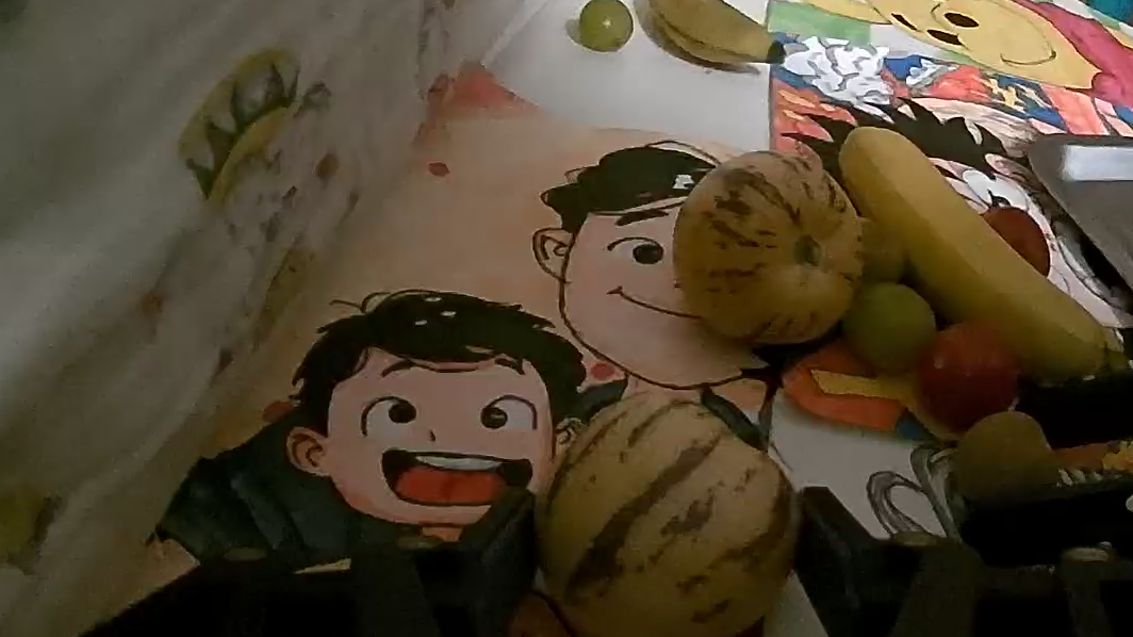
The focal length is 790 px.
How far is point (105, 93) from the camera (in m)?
0.09
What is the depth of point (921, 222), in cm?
23.8
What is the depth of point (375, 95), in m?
0.18
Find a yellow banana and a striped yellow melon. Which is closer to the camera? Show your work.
Yellow banana: at (965, 255), depth ≈ 22.7 cm
Striped yellow melon: at (669, 526), depth ≈ 12.3 cm
Compare the depths: 12.3 < 22.7
Closer: striped yellow melon
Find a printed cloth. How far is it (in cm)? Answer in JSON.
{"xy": [126, 58], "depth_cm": 8.8}
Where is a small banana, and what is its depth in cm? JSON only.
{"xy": [704, 20], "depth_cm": 35.2}
